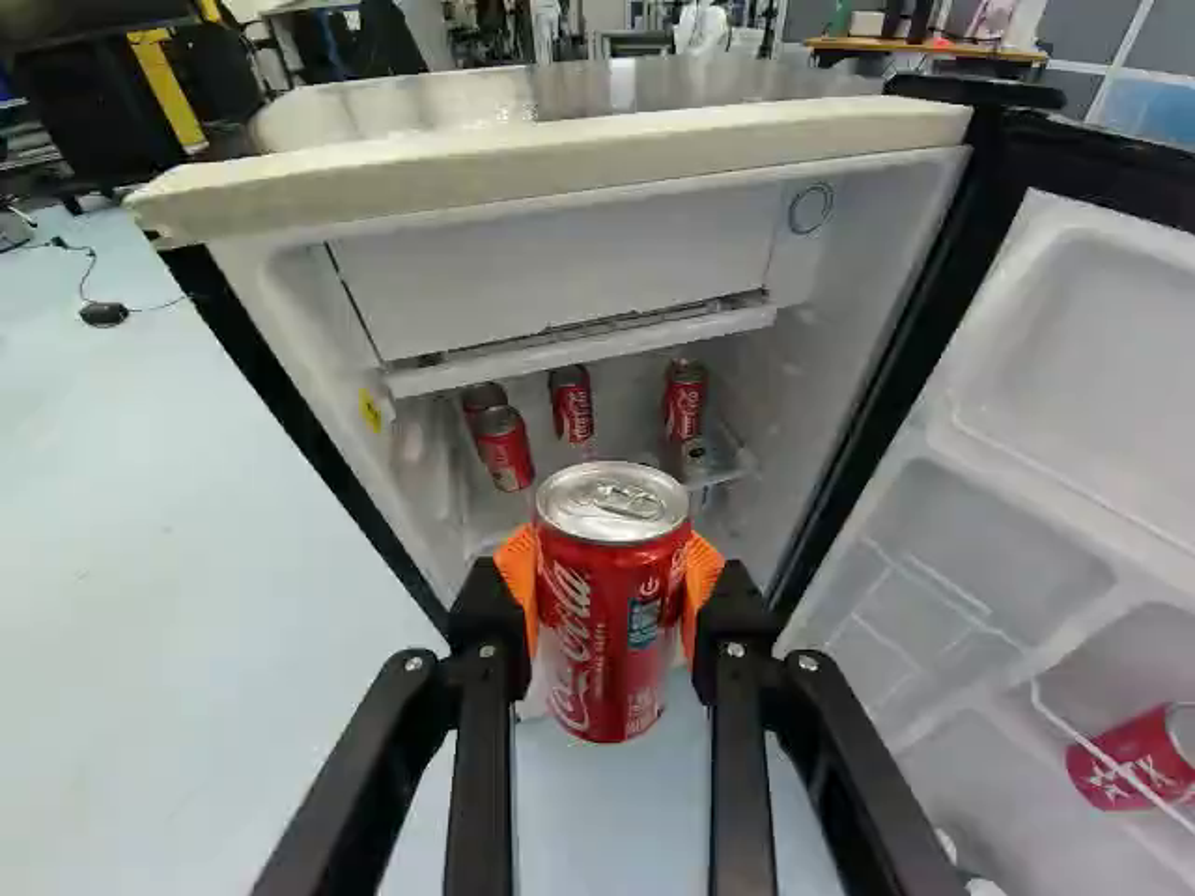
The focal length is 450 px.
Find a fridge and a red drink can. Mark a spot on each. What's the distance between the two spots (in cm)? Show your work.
Fridge: pixel (927, 294), depth ~ 32.5 cm
Red drink can: pixel (499, 430), depth ~ 52.8 cm
Gap in the image plane ~ 37.6 cm
Depth gap = 52.8 - 32.5 = 20.3 cm
Distance = sqrt(gap in the image plane**2 + depth gap**2) = sqrt(37.6**2 + 20.3**2) = 42.7 cm
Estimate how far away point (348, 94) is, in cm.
34.9
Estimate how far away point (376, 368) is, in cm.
34.3
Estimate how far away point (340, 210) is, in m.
0.204
